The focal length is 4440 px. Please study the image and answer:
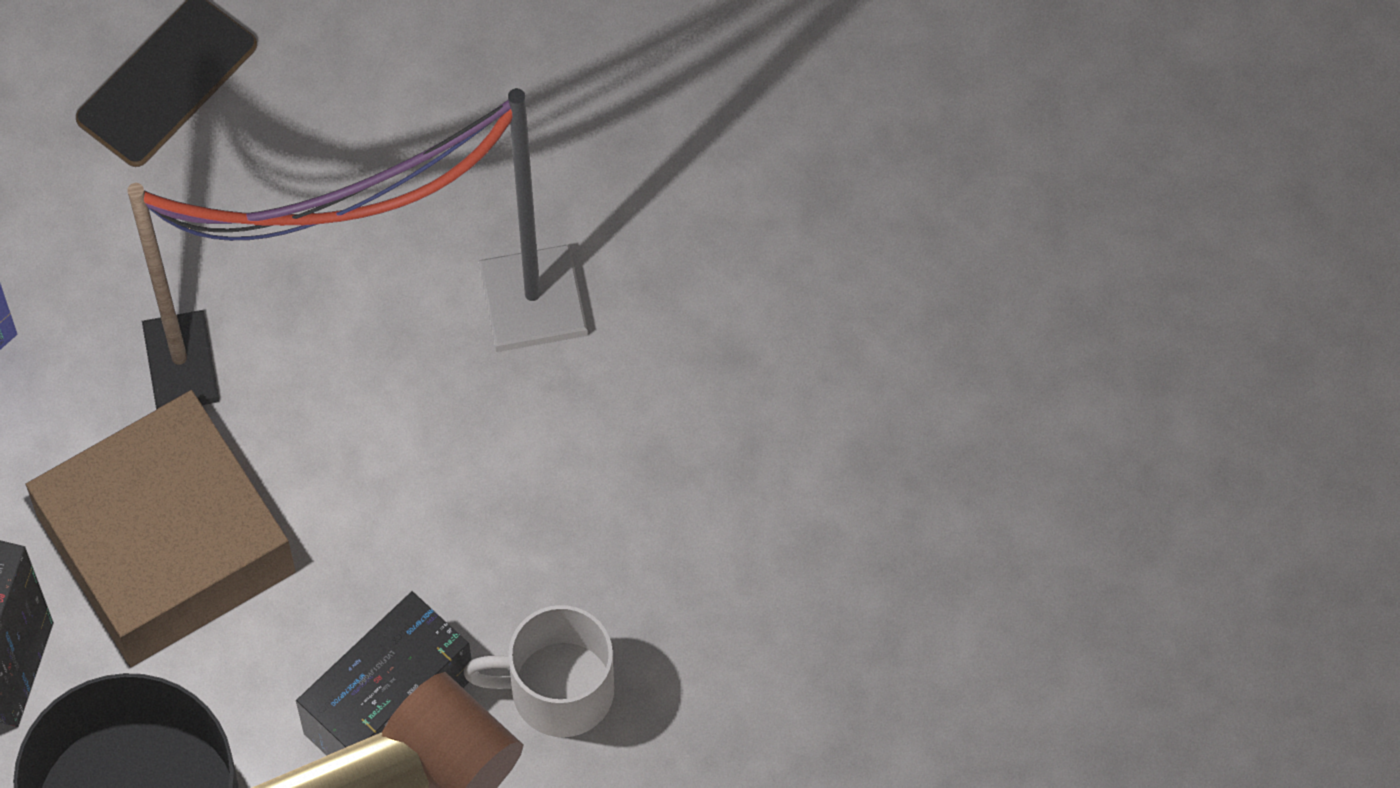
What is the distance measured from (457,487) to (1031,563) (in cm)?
47.1

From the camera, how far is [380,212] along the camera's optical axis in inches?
136.80

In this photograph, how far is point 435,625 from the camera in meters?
3.488

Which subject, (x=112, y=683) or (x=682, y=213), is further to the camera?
(x=682, y=213)

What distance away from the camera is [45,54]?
378.3 centimetres

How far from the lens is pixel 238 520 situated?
139.13 inches

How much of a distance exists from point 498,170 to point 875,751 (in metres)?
0.602

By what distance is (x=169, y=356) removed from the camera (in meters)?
3.654

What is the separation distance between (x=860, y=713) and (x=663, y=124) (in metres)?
0.551

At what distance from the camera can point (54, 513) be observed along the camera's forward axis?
3.536m

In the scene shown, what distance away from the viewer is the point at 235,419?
364.7 cm

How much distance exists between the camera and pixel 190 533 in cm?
352.9

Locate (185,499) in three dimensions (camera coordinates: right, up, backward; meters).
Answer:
(-0.411, -0.084, -3.541)

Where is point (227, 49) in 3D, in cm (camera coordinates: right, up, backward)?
(-40.2, 29.3, -377.6)

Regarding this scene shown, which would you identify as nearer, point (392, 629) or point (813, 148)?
point (392, 629)

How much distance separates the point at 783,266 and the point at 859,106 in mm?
164

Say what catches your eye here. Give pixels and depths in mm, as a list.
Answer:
- box (161,528): 3531 mm
- phone (166,81): 3764 mm
